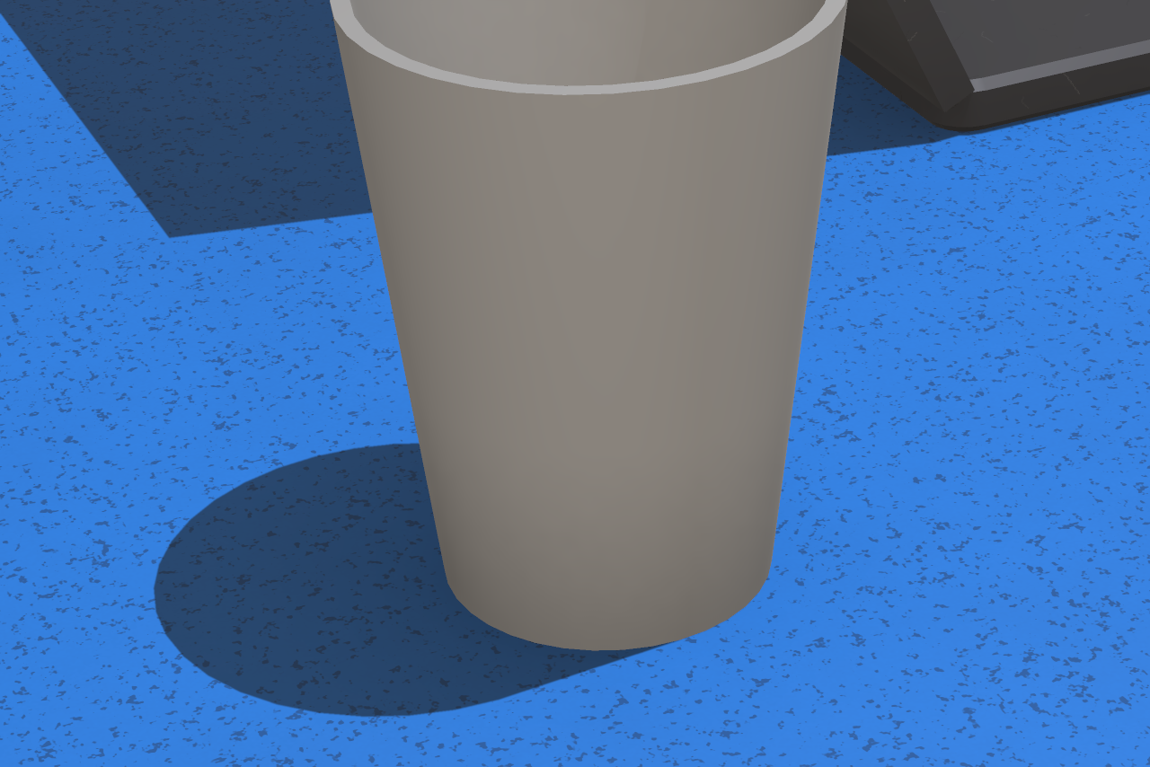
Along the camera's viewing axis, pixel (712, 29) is 511 millimeters out.
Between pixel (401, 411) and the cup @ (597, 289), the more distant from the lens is pixel (401, 411).
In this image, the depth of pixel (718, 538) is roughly 500 millimeters.
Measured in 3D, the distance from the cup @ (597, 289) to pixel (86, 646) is 110 millimeters.
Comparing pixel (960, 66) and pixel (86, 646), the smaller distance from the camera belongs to pixel (86, 646).
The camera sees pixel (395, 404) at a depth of 575 millimeters.
